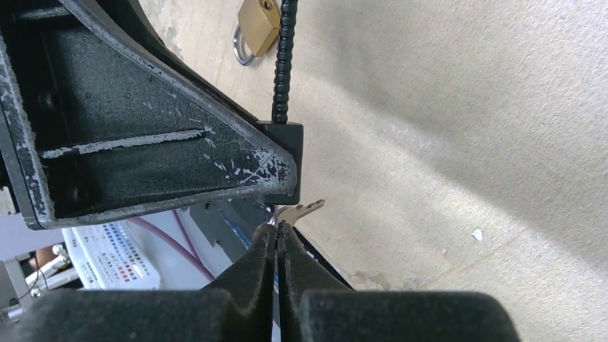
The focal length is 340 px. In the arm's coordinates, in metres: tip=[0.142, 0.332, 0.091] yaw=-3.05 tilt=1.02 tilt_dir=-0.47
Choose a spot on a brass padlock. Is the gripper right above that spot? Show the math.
Brass padlock: pixel (258, 27)
Where the gripper would land: (393, 186)
Gap right in the image ≈ -0.111 m
Gap up in the image ≈ 0.083 m
Image right, in the arm's axes = (cos(yaw), sin(yaw)) = (cos(-3.05), sin(-3.05)) = (-0.996, -0.091)
Image up, in the arm's axes = (-sin(yaw), cos(yaw)) = (0.091, -0.996)
Move = gap right × image right + gap up × image up = -0.111 × (-0.996, -0.091) + 0.083 × (0.091, -0.996) = (0.118, -0.073) m
New position = tip + move = (0.142, 0.332) + (0.118, -0.073) = (0.260, 0.259) m
Distance to move = √(0.118² + (-0.073)²) = 0.139 m
Lined up (within 0.02 m)? 0.139 ≥ 0.02, so no
